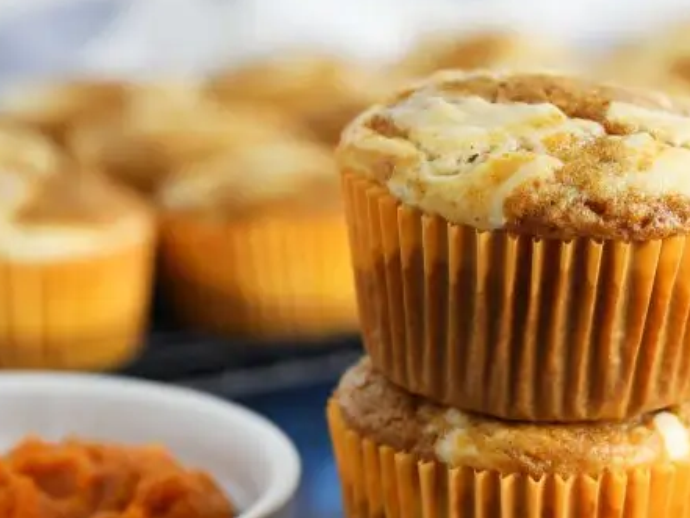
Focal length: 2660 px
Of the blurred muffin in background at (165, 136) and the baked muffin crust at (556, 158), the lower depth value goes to the baked muffin crust.
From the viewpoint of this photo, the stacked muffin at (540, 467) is 17.1 in away.
